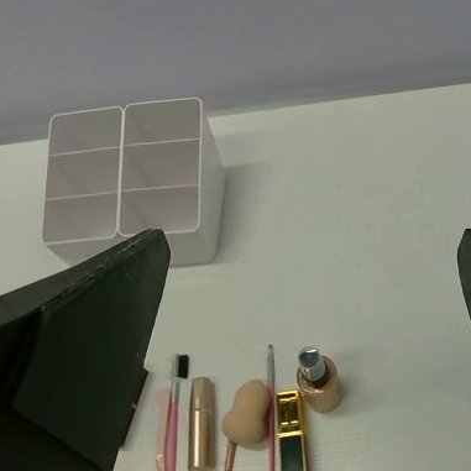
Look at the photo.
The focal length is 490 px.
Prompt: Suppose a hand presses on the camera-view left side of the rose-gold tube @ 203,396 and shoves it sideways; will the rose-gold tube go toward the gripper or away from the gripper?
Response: Toward the gripper

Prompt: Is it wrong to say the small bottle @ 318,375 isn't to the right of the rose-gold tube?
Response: Yes

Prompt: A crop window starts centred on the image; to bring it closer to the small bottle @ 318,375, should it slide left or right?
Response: Right

